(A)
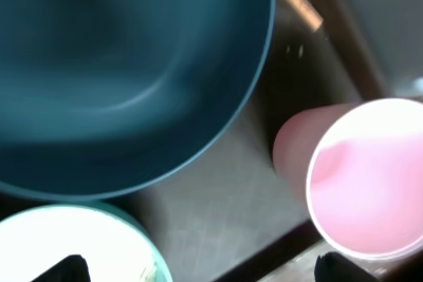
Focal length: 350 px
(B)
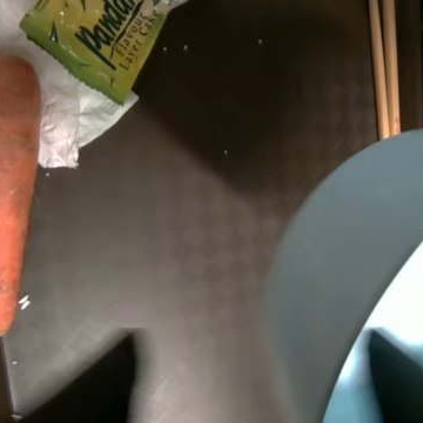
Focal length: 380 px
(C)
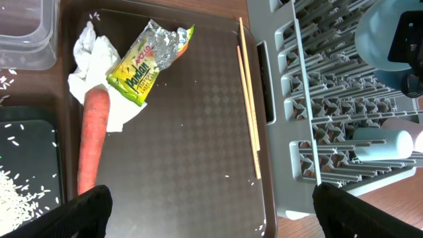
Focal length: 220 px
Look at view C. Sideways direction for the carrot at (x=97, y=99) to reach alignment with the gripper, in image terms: right.
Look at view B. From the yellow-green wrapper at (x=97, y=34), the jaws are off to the right as seen in the photo.
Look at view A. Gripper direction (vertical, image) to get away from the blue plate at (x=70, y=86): down.
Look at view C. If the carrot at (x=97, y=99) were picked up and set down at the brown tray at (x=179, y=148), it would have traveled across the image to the right.
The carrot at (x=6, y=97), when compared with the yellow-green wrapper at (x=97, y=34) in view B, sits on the left.
